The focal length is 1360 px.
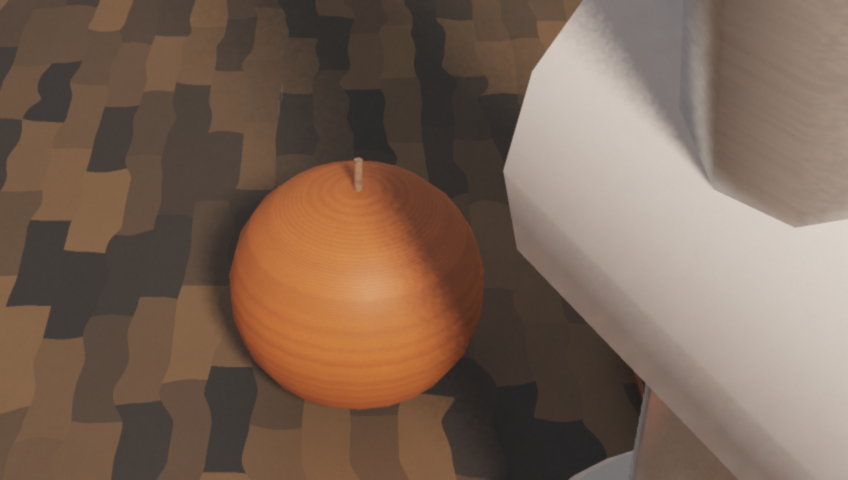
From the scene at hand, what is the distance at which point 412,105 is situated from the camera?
0.572 meters

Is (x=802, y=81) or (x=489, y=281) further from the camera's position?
(x=489, y=281)

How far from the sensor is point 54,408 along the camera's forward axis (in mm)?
423

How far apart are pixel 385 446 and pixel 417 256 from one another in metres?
0.065

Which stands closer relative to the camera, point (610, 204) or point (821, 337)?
point (821, 337)

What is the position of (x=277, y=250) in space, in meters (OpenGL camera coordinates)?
(-0.042, -0.003, -0.390)

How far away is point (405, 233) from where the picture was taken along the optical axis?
1.276ft

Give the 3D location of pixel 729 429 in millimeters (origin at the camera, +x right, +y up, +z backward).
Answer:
(52, -32, -231)

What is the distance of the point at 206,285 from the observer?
473 mm

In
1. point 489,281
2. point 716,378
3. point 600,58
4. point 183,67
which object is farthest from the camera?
point 183,67

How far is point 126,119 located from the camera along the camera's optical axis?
555 millimetres

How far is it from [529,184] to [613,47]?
0.107 ft

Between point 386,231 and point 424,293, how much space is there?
21 millimetres

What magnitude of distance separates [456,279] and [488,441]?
0.056m

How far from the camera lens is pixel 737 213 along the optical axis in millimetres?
221

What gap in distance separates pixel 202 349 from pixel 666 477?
21.2 cm

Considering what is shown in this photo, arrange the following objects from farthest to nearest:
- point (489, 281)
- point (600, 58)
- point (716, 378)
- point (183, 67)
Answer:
point (183, 67) > point (489, 281) > point (600, 58) > point (716, 378)

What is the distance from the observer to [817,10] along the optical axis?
18.7cm

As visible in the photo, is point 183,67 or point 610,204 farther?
point 183,67

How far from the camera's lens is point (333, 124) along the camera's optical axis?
558 mm

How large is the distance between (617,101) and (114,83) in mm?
374

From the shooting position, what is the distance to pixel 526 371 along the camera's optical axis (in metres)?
0.444

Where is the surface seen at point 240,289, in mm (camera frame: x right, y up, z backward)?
(-54, -15, -400)
